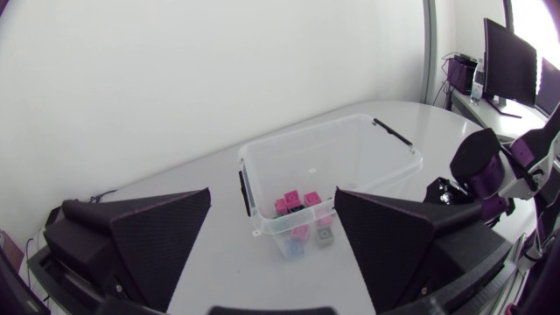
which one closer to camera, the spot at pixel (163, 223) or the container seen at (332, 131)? The spot at pixel (163, 223)
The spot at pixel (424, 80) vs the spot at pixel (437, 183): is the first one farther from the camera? Yes
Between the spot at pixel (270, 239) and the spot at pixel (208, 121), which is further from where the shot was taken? The spot at pixel (208, 121)
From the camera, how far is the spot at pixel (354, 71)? 79.3 cm
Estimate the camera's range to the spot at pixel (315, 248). 34.3 cm
